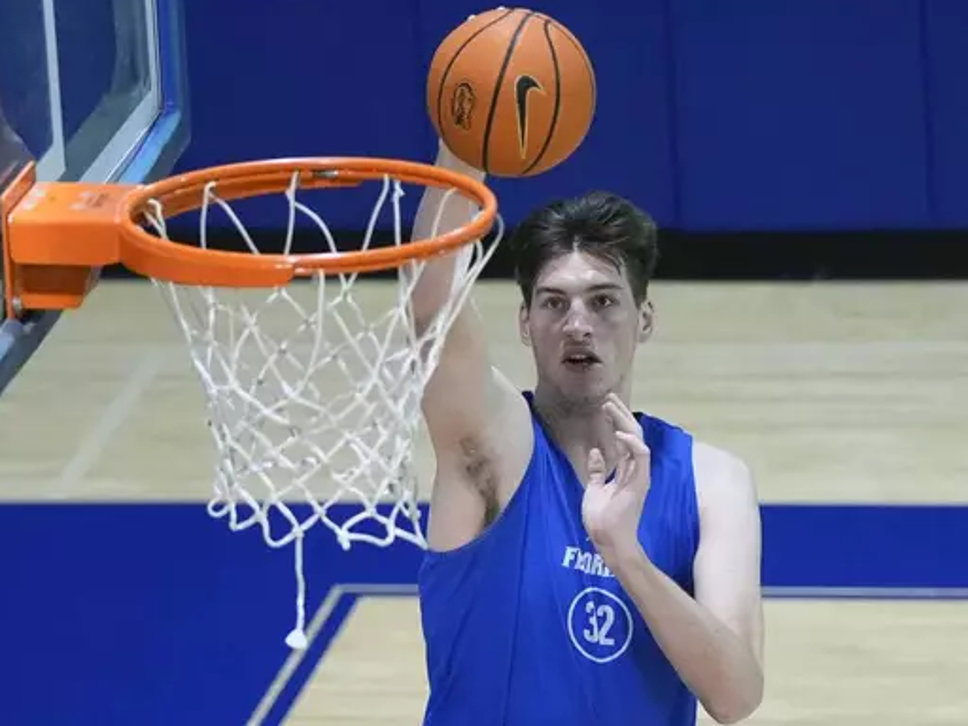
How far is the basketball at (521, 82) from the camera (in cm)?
722.7
